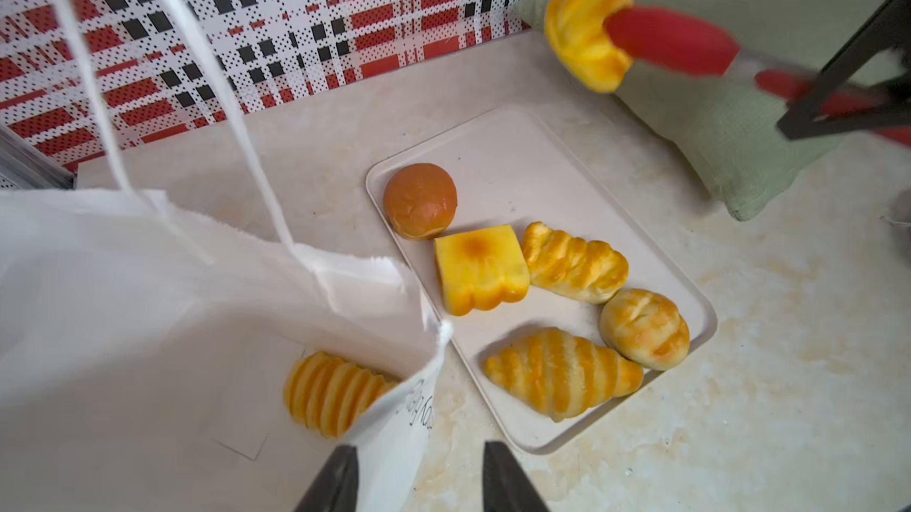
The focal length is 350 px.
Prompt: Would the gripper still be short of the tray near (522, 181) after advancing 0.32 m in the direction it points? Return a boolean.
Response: true

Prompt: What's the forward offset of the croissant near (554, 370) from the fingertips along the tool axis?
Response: 0.186 m

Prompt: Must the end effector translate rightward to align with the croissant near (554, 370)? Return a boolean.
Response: true

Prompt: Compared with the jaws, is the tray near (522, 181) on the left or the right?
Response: right

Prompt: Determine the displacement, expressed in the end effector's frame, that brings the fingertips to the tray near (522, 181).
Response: right by 0.144 m, down by 0.040 m, forward by 0.412 m

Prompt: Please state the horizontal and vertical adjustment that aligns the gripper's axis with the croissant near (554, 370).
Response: right by 0.127 m, down by 0.145 m

